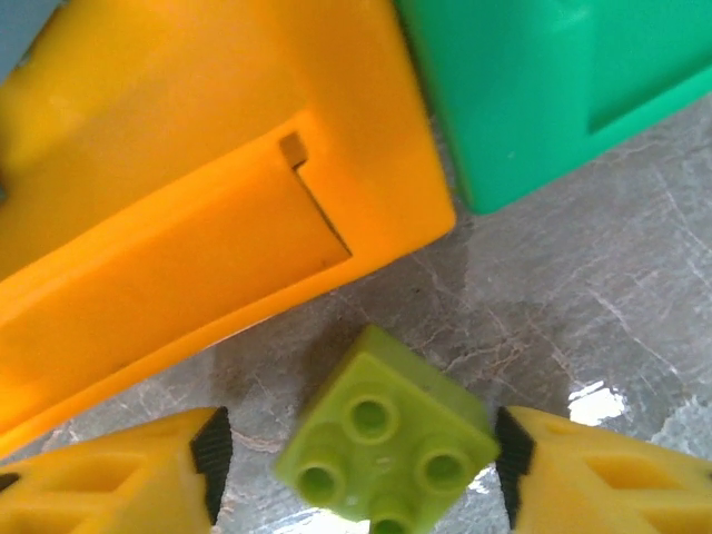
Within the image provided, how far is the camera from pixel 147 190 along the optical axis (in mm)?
95

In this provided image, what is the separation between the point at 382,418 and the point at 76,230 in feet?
0.258

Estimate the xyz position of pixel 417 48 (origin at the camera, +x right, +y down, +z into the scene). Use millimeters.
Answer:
(5, -20, 40)

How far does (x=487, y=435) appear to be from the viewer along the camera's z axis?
0.081 meters

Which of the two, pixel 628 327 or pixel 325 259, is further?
pixel 628 327

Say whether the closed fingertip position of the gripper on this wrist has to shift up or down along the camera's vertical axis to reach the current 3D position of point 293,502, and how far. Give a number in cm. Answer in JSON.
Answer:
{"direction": "down", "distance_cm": 2.4}

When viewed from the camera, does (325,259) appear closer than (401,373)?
Yes

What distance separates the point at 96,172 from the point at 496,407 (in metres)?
0.104

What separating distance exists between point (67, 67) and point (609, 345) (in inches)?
5.19

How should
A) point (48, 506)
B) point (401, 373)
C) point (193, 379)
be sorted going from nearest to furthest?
point (48, 506) < point (401, 373) < point (193, 379)

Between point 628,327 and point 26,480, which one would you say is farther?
point 628,327

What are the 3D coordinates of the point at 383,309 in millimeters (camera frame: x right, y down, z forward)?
(5, 10, 98)

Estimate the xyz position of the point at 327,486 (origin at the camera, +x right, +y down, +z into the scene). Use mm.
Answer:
(-6, 42, 82)

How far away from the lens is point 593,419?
0.317 ft

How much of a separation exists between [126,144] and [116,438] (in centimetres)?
6.0

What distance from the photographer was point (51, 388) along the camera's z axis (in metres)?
0.067

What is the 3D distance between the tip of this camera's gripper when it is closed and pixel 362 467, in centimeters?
1.2

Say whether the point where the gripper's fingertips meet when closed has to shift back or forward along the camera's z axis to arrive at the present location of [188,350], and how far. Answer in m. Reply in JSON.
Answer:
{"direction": "back", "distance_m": 0.025}

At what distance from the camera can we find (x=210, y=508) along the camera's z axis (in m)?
0.083

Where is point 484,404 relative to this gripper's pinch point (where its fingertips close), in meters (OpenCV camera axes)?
(0.028, -0.003, 0.004)

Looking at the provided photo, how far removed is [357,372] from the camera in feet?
0.268

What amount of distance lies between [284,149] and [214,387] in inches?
2.96

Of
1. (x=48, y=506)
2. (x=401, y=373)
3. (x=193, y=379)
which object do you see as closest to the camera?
(x=48, y=506)

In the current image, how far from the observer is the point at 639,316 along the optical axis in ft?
0.304

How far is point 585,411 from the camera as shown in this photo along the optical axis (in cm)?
9.7

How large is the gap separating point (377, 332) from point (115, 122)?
73 millimetres

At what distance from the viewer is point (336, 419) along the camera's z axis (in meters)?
0.083
